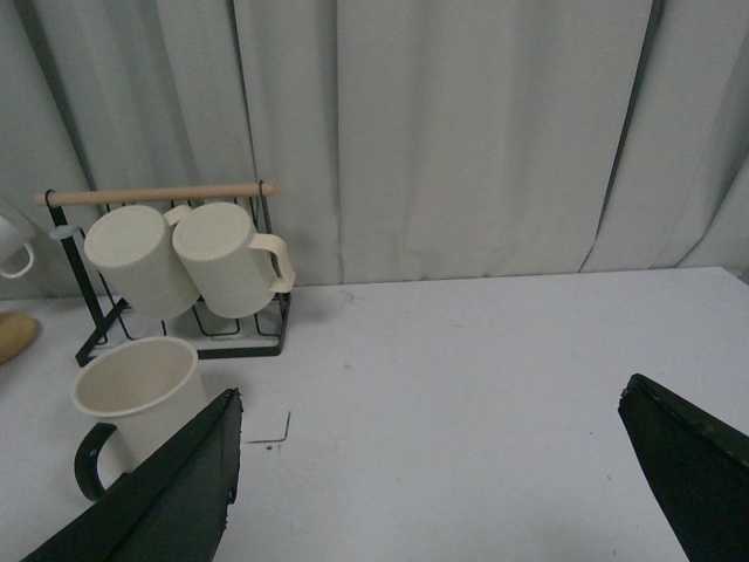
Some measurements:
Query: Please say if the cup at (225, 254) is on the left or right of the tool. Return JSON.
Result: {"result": "left"}
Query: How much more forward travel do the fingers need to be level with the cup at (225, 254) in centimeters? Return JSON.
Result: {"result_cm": 30.3}
